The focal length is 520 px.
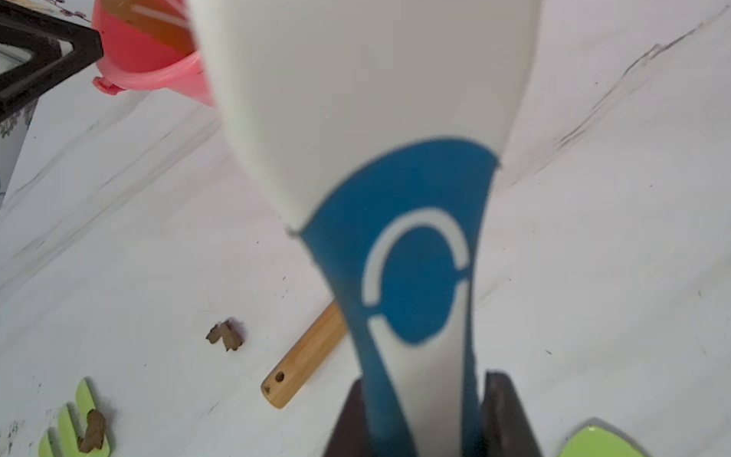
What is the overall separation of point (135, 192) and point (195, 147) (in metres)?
0.089

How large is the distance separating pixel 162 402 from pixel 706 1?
0.521 meters

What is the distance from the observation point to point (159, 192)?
1.894 feet

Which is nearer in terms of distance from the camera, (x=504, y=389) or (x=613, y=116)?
(x=504, y=389)

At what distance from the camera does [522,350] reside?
33.5cm

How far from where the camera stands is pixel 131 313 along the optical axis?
1.801ft

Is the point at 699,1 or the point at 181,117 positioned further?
the point at 181,117

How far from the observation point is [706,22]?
306 millimetres

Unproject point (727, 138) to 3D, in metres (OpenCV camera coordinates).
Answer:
(0.223, -0.050, 0.289)

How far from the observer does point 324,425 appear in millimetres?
402

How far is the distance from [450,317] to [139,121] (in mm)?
648

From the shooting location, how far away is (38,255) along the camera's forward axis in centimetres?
66.5

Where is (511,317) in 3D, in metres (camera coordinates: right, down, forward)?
(0.097, 0.051, 0.343)

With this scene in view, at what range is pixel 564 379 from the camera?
0.318 metres

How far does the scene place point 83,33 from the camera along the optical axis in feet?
0.953

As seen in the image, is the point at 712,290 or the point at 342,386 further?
the point at 342,386

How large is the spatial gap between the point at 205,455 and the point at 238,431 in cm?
3.4

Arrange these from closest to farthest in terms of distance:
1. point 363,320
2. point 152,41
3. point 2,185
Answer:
point 363,320 < point 152,41 < point 2,185

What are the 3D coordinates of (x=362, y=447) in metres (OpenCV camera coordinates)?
(0.000, 0.029, 0.083)

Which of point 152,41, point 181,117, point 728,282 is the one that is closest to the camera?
point 728,282

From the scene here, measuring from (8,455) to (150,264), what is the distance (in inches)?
8.36

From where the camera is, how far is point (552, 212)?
340 mm

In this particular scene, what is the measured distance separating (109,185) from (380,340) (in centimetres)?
64.1
